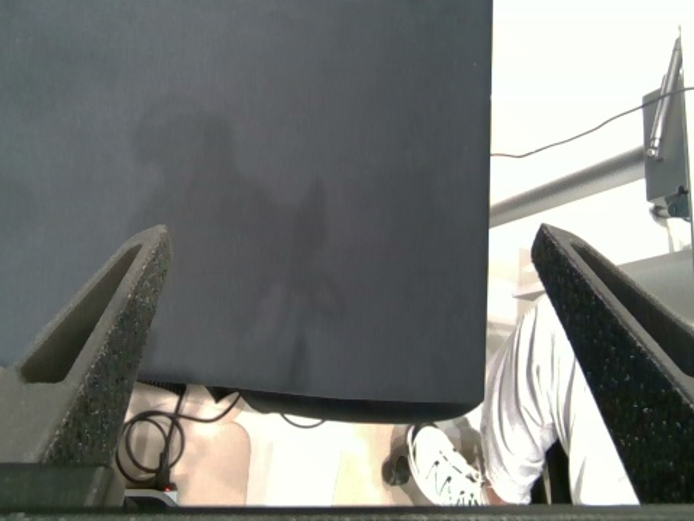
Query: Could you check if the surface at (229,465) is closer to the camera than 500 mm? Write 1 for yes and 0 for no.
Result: 0
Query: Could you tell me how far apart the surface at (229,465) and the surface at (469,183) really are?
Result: 826 mm
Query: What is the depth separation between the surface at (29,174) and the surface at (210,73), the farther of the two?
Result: 59 mm
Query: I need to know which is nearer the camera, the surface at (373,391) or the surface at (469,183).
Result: The surface at (373,391)
